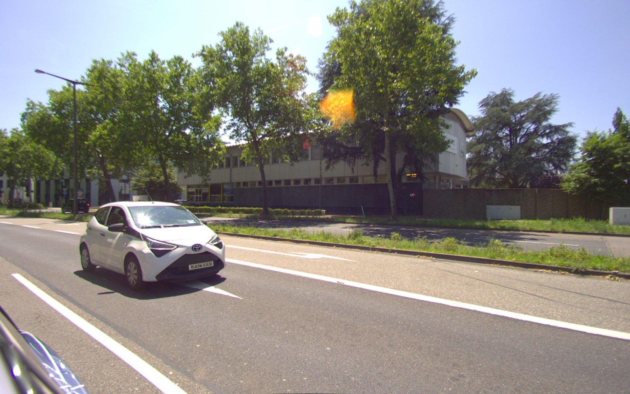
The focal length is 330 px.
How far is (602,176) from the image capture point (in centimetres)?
2155

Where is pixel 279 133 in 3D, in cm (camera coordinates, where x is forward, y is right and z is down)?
(2569, -240, -476)

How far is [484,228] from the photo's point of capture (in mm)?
15354

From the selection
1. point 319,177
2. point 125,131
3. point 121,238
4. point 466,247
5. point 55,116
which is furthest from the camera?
point 55,116

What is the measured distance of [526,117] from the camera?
4615cm

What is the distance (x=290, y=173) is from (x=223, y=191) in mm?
13585

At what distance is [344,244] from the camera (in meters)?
10.1

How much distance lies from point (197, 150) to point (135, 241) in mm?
28429

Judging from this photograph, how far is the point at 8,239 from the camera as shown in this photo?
44.0 feet

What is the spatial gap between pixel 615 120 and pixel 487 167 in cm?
2395

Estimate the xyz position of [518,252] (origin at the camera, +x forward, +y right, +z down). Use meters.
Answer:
(7.69, 4.90, 1.30)

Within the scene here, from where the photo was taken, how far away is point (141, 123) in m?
30.2

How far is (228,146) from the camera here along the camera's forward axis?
43.2 metres

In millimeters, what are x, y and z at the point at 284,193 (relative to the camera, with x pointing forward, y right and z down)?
(38591, -2979, -282)

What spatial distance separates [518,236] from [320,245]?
8064mm

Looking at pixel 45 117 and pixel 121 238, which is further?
pixel 45 117

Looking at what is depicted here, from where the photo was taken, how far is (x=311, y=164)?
35580mm

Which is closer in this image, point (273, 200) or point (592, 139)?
point (592, 139)

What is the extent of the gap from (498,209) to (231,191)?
32.3m

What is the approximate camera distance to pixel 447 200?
2728 centimetres

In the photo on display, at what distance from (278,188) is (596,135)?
29.0 metres

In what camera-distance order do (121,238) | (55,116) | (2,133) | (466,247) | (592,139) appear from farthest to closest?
(2,133), (55,116), (592,139), (466,247), (121,238)

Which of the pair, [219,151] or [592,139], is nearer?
[592,139]
